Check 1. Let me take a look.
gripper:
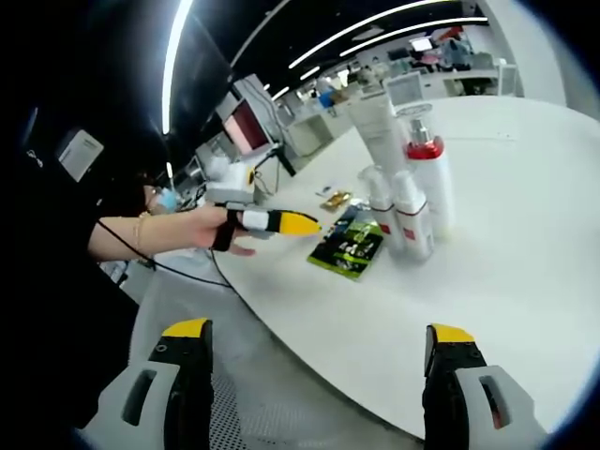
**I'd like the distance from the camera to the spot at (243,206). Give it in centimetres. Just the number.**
26.7

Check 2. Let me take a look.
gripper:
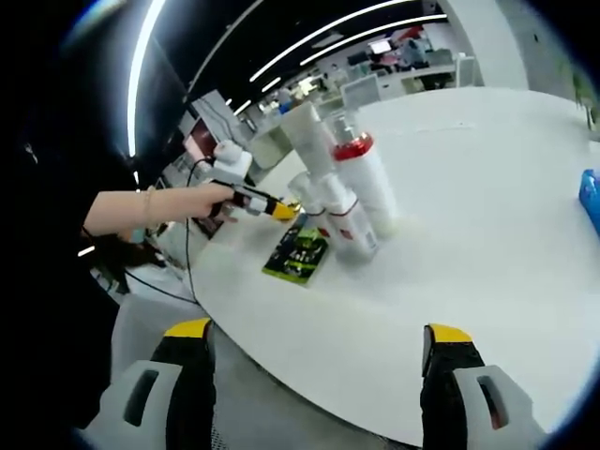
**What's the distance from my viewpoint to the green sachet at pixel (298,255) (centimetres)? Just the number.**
31.2

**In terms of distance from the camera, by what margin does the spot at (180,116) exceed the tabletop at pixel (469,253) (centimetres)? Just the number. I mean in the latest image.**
37.3

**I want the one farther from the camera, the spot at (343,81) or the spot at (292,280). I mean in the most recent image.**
spot at (343,81)

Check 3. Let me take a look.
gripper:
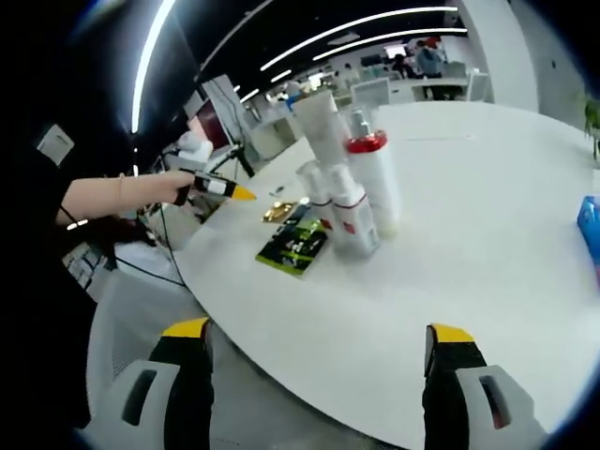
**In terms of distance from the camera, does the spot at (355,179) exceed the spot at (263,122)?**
no

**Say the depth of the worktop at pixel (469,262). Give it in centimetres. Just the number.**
16.8

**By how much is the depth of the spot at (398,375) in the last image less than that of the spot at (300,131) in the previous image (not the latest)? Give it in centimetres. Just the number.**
6.9

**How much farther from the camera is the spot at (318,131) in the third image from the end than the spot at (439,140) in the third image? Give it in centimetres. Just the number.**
317.8

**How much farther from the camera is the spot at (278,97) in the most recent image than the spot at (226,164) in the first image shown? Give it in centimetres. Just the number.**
383.9

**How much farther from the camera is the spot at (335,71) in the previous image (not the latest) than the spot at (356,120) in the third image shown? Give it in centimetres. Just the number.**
351.6

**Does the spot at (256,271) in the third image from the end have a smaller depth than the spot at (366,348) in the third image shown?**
no

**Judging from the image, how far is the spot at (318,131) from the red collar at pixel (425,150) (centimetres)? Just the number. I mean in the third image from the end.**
392.2

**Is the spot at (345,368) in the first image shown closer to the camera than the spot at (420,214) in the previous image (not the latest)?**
yes

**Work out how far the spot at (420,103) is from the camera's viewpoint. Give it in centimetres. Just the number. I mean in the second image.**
57.3

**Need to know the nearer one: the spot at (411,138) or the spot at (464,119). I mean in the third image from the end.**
spot at (411,138)

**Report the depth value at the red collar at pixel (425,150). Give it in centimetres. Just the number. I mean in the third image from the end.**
15.8

